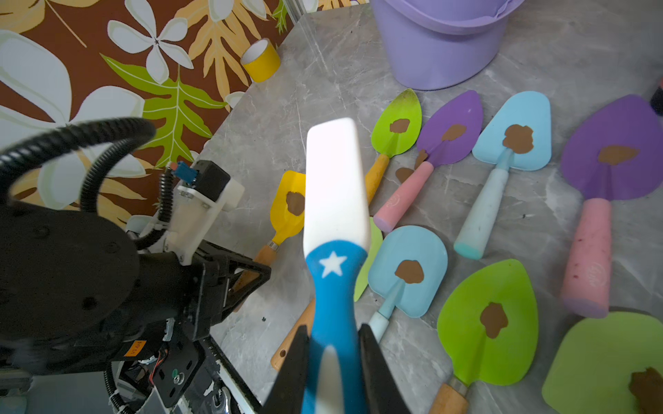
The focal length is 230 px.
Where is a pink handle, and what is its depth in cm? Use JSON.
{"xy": [585, 288], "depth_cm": 17.4}
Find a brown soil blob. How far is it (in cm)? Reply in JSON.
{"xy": [493, 319], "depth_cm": 21.2}
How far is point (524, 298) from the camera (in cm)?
20.3
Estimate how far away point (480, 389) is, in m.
0.200
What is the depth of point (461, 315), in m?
0.222
